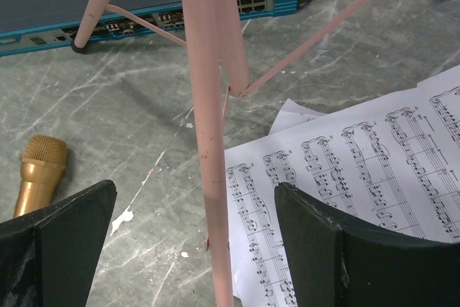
(1) In a frame centered on the sheet-music page @ (x=376, y=158) with image x pointing right, is the x coordinate of the pink leg @ (x=201, y=63) positive or negative?
Options: positive | negative
Solution: negative
(2) Does moving the pink leg @ (x=201, y=63) a short way to the left in the image take it farther from the sheet-music page @ (x=376, y=158)?
Options: yes | no
Solution: yes
(3) A robot reported the pink leg @ (x=201, y=63) as the less distant object compared with the sheet-music page @ (x=376, y=158). Was that report accurate?
Options: yes | no
Solution: yes
(4) Does a band rising from the image's bottom edge touch the sheet-music page @ (x=376, y=158) before it touches the pink leg @ (x=201, y=63)?
Options: yes | no
Solution: yes
